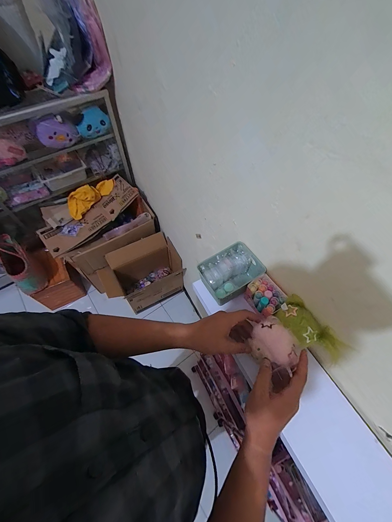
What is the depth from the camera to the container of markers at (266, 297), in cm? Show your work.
Opposite edges: (250, 282), (277, 310)
Physical size across the line of sight: about 9.2 cm
Size in pixels = sqrt((277 - 250)^2 + (310 - 282)^2) = 39 px
Focal length: about 220 px
Depth = focal length * physical size / size in pixels = 220 * 9.2 / 39 = 51.9 cm
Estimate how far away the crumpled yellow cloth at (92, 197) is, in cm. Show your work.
Opposite edges: (71, 216), (113, 178)
Physical size across the line of sight: about 34.9 cm
Size in pixels = sqrt((113 - 71)^2 + (216 - 178)^2) = 57 px
Depth = focal length * physical size / size in pixels = 220 * 34.9 / 57 = 134.7 cm
